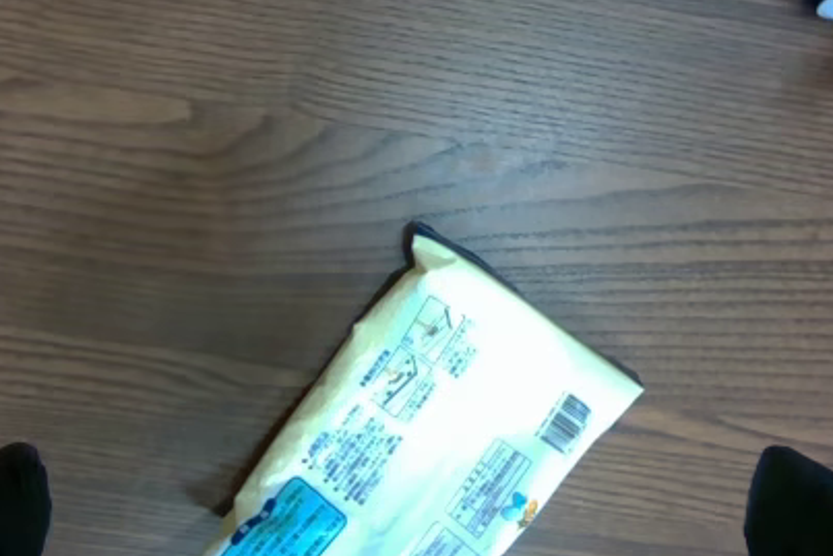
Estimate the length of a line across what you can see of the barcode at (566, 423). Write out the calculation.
True size ≈ 2.5 cm
Edges: (552, 446), (580, 401)
Size in the image = √((580 − 552)² + (446 − 401)²) = 53 px
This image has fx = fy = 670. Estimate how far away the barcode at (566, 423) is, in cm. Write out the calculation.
Distance = focal length × true size ÷ size in the image = 670 × 2.5 ÷ 53 = 31.6 cm
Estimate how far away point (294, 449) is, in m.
0.32
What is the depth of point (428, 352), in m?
0.32
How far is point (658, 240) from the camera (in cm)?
34.7
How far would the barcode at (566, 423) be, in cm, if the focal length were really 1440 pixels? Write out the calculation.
Distance = focal length × true size ÷ size in the image = 1440 × 2.5 ÷ 53 = 67.9 cm
